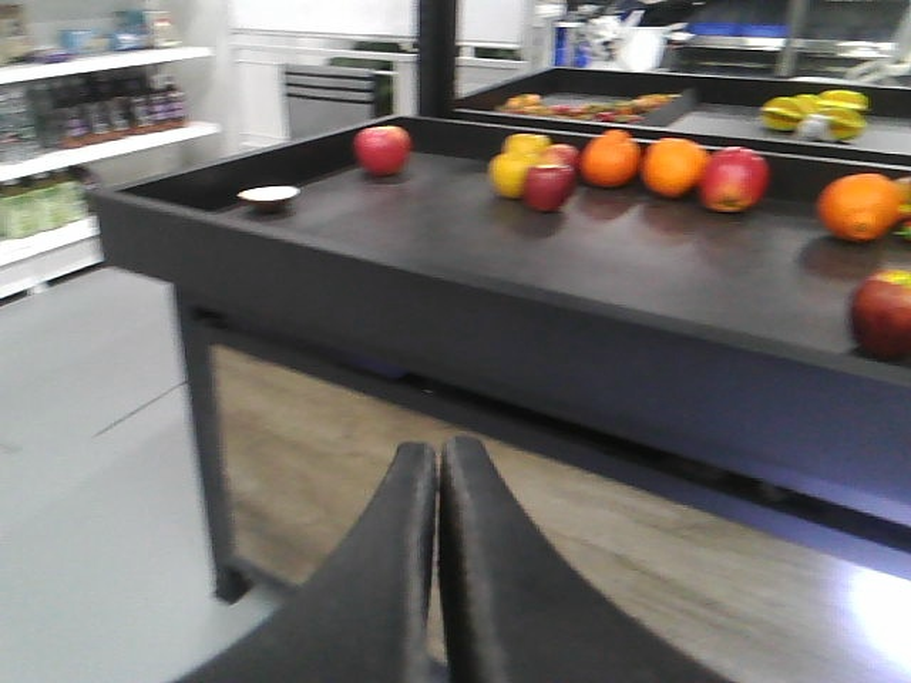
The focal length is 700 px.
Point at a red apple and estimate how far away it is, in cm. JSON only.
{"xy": [735, 177], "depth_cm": 104.8}
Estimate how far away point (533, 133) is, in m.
1.342
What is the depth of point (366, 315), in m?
0.759
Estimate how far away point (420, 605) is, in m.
0.073
